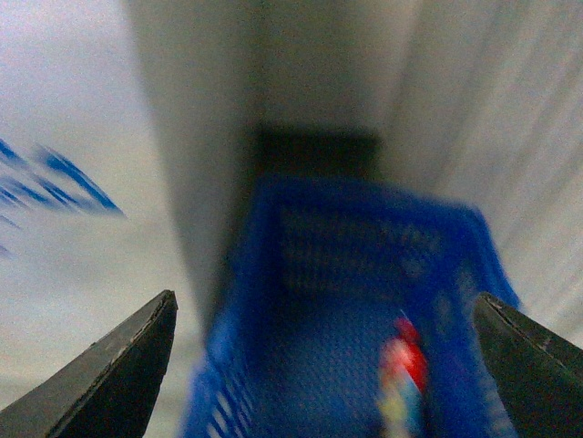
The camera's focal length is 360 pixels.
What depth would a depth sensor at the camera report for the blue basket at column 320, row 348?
about 59.6 cm
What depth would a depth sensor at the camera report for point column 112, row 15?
about 17.2 cm
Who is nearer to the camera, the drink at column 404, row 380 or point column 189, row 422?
point column 189, row 422
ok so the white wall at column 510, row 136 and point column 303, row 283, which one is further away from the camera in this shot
point column 303, row 283
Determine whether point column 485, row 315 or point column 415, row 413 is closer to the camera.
point column 485, row 315
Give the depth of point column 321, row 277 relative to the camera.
about 63.7 cm
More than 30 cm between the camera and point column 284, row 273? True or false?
true
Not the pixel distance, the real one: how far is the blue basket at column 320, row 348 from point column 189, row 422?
about 32.6 cm
